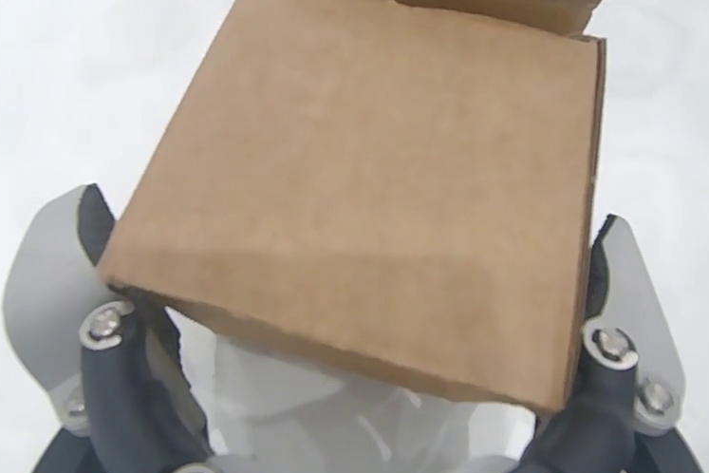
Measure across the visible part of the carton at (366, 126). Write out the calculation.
True size ~ 8.1 cm
Edge pixels: (189, 84), (593, 180)
Size in pixels = sqrt((593 - 189)**2 + (180 - 84)**2) = 415 px
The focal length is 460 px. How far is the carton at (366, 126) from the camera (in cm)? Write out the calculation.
Distance = focal length * true size / size in pixels = 460 * 8.1 / 415 = 9.0 cm
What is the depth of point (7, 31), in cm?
19.3
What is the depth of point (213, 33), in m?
0.197
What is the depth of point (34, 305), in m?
0.079
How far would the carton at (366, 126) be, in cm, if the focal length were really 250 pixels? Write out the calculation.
Distance = focal length * true size / size in pixels = 250 * 8.1 / 415 = 4.9 cm
